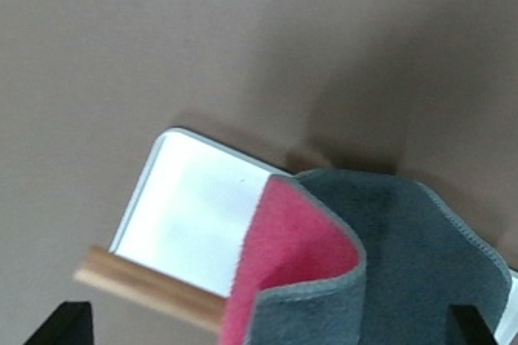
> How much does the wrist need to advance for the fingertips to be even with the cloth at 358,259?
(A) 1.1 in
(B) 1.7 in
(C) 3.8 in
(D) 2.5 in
(D) 2.5 in
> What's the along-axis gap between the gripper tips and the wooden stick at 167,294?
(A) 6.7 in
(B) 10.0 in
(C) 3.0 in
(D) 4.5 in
(C) 3.0 in
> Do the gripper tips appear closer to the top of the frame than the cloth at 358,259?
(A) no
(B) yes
(A) no
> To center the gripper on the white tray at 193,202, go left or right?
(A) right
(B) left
(B) left
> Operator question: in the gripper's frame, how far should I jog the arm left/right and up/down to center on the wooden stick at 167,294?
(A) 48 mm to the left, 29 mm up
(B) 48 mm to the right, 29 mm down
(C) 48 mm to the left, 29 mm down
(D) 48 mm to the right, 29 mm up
(C) 48 mm to the left, 29 mm down
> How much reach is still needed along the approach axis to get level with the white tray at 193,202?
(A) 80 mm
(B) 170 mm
(B) 170 mm
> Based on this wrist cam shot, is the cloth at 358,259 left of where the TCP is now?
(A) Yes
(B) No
(B) No
